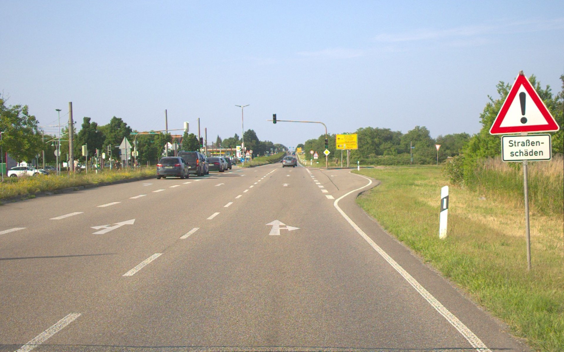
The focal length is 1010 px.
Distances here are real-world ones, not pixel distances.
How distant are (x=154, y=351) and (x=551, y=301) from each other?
3.75m

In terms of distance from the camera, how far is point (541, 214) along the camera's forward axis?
84.7 feet

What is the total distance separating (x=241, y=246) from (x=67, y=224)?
6306mm

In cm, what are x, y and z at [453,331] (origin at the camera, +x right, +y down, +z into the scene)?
(150, 136, 867)

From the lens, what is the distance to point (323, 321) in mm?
9257

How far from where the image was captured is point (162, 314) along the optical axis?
9.48 meters

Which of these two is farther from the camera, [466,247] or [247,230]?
[247,230]

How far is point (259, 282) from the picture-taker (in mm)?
11933

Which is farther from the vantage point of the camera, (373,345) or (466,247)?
(466,247)

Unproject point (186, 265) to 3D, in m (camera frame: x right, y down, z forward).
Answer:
(-1.29, 1.27, 13.85)

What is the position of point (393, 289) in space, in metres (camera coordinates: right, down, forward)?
(1.30, 1.33, 11.53)

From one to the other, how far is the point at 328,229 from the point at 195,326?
39.2 ft

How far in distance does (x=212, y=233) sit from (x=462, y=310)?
32.0 feet

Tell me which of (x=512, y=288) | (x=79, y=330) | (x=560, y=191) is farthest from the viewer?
(x=560, y=191)

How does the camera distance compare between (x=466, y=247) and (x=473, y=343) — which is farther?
(x=466, y=247)

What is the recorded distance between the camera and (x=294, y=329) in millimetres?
8829

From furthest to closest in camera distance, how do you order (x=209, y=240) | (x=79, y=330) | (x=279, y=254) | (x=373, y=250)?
1. (x=209, y=240)
2. (x=373, y=250)
3. (x=279, y=254)
4. (x=79, y=330)

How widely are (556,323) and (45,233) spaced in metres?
12.6

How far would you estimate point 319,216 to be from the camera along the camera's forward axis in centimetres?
2501

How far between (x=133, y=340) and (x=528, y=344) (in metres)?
3.21

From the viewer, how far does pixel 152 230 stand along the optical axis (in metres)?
20.3

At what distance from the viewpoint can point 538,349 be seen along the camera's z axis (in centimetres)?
784

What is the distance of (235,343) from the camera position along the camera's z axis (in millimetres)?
8168
